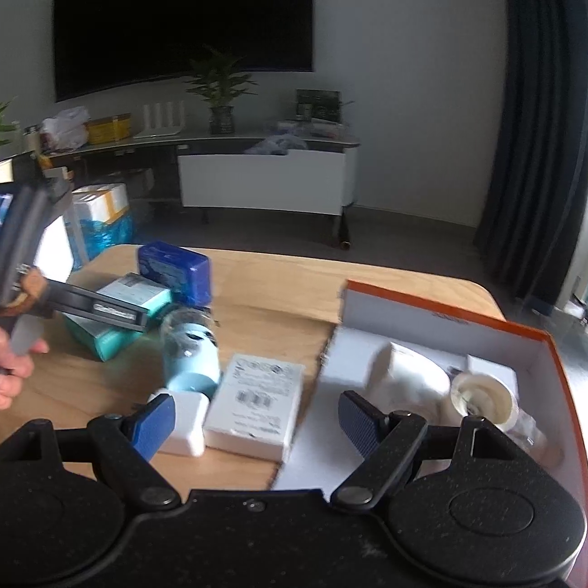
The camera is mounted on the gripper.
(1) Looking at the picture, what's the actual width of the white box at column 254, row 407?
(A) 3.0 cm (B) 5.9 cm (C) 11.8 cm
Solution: (B) 5.9 cm
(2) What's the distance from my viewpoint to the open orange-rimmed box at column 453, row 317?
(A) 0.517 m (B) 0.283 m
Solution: (B) 0.283 m
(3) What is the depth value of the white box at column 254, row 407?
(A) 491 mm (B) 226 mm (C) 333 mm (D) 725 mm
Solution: (B) 226 mm
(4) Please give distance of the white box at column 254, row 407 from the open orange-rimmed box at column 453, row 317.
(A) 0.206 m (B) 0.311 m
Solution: (A) 0.206 m
